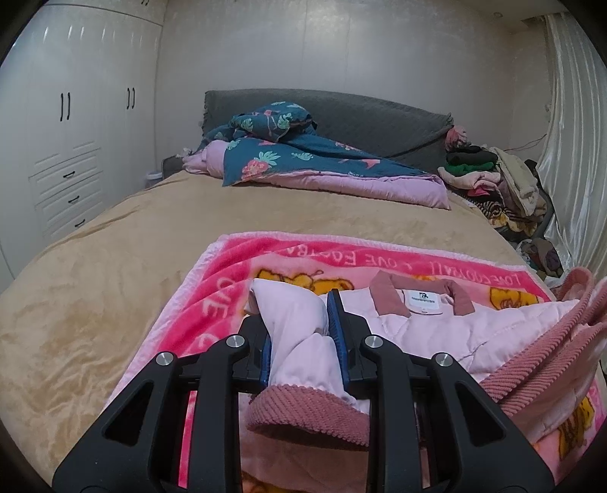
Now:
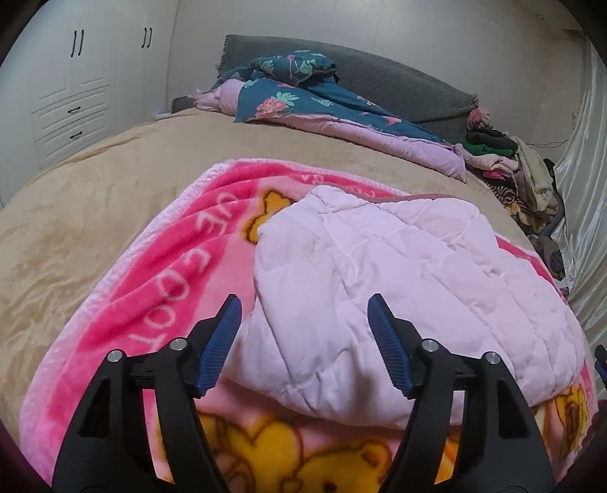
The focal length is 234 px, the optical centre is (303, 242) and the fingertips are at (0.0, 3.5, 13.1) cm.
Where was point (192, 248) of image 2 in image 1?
[203, 333]
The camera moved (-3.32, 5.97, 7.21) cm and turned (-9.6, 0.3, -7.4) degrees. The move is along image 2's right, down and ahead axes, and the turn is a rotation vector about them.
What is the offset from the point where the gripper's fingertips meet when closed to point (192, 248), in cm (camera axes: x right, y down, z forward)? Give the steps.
Match in image 1: (203, 333)
Lens distortion: too large to triangulate
Depth by eye ≈ 27.6 cm
Right of the camera ≈ -14.1 cm
Down from the camera ≈ 0.9 cm
Offset = (right, down, depth) − fingertips = (-14.1, 0.9, 27.6) − (0.0, 3.5, 13.1) = (-14.1, -2.6, 14.5) cm
Is that point where the fingertips would close? no
